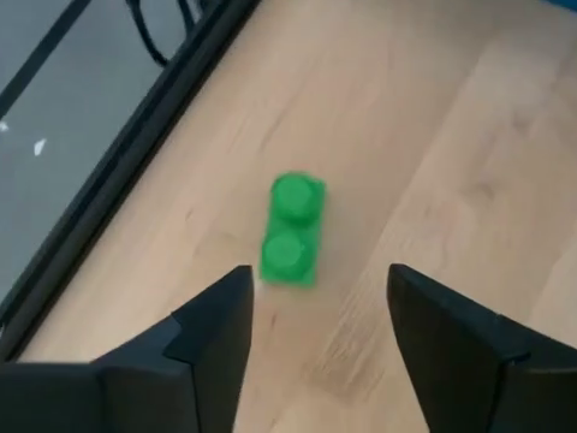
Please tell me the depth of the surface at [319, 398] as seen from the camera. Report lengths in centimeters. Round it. 21 cm
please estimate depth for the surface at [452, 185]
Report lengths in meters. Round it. 0.23 m
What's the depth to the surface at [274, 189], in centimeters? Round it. 21 cm
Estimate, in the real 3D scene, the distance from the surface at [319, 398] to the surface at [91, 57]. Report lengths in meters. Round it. 1.51 m
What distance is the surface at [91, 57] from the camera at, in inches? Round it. 54 in
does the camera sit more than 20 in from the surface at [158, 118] Nope
